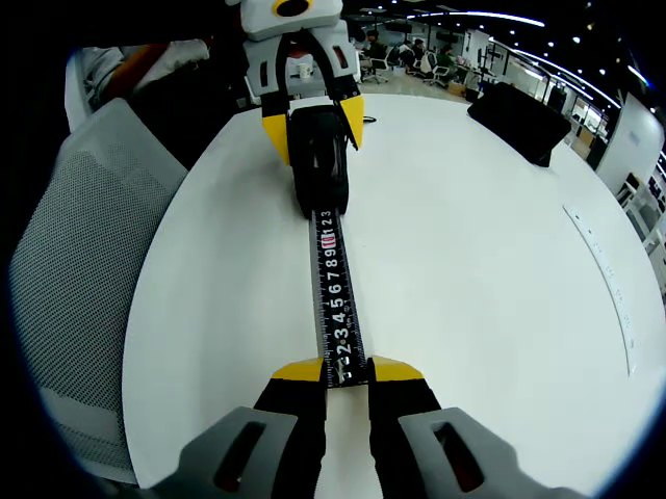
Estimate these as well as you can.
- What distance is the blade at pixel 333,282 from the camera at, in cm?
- 14.5 cm
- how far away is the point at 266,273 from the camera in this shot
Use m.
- 0.163 m
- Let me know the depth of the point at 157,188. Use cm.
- 23.2 cm
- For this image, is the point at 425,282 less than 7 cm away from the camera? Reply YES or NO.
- NO
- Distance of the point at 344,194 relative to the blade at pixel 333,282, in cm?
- 7.5 cm
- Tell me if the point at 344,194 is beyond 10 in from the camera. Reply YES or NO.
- NO
